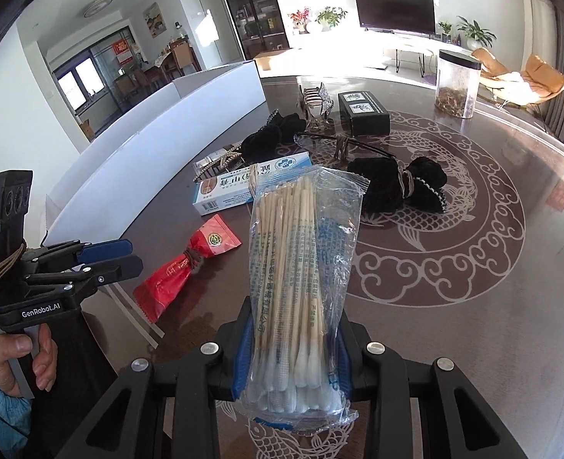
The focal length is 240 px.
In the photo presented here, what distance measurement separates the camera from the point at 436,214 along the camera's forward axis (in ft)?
0.67

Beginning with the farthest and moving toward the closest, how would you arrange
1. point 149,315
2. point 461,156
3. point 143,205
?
1. point 143,205
2. point 461,156
3. point 149,315

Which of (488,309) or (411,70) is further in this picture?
(411,70)

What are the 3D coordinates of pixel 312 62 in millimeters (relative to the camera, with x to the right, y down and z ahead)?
(341, -1962, 2255)

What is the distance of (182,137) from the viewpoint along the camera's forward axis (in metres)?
0.34

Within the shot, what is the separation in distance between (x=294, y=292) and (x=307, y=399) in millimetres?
45

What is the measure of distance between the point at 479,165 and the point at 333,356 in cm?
33.0

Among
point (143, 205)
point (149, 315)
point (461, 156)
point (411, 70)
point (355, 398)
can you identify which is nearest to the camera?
point (355, 398)

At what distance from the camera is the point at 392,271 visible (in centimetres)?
18.3

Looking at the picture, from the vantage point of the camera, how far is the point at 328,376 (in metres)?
0.08

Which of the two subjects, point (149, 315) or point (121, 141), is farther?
point (121, 141)

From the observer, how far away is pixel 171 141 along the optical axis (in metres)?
0.33

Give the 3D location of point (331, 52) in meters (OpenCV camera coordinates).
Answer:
(0.567, -2.141, 2.218)

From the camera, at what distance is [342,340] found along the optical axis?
81 millimetres

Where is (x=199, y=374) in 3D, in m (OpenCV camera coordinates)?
(-0.026, 0.045, 0.061)

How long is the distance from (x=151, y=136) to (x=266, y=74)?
2773 millimetres

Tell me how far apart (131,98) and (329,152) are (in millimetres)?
5495

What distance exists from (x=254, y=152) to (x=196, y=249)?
13.7 centimetres

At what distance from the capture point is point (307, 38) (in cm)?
220.7

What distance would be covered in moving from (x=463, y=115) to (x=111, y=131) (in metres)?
0.74

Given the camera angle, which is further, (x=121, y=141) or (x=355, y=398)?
(x=121, y=141)

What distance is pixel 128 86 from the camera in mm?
3533

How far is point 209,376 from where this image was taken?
64 millimetres
